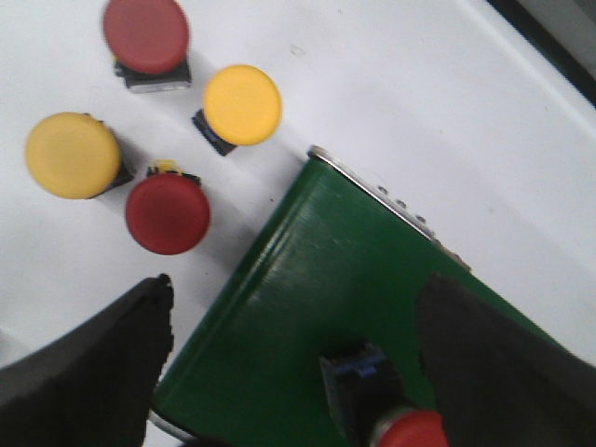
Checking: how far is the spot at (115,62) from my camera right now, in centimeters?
I'd say 23.8 centimeters.
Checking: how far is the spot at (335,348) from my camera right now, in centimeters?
I'd estimate 24.4 centimeters.
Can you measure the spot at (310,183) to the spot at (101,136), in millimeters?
I'd say 102 millimeters.
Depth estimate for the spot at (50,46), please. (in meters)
The depth is 0.265 meters.
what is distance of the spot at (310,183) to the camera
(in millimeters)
Estimated at 238 millimeters.
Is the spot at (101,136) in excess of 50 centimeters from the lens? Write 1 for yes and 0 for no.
0
